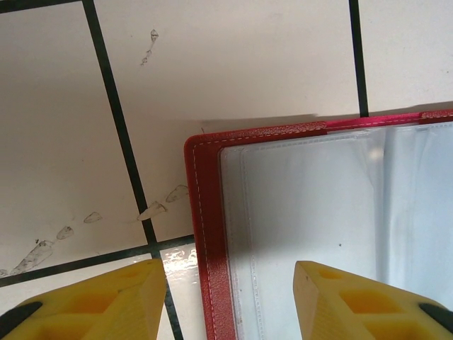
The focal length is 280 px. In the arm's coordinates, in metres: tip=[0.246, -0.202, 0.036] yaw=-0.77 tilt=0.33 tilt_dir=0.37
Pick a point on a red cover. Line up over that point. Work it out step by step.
Red cover: at (202, 148)
Where the gripper would land: (220, 243)
Offset right in the picture ≈ -0.007 m
Offset up in the picture ≈ 0.040 m
Picture right, in the arm's axes = (cos(yaw), sin(yaw)) = (cos(-0.77), sin(-0.77)) = (0.718, -0.696)
Picture up, in the arm's axes = (-sin(yaw), cos(yaw)) = (0.696, 0.718)
Move = offset right · picture right + offset up · picture up = -0.007 · (0.718, -0.696) + 0.040 · (0.696, 0.718) = (0.023, 0.034) m
Target = tip + move = (0.246, -0.202) + (0.023, 0.034) = (0.269, -0.168) m
Length of the move = √(0.023² + 0.034²) = 0.041 m
Lined up to begin with (within 0.02 m)? 0.041 ≥ 0.02, so no
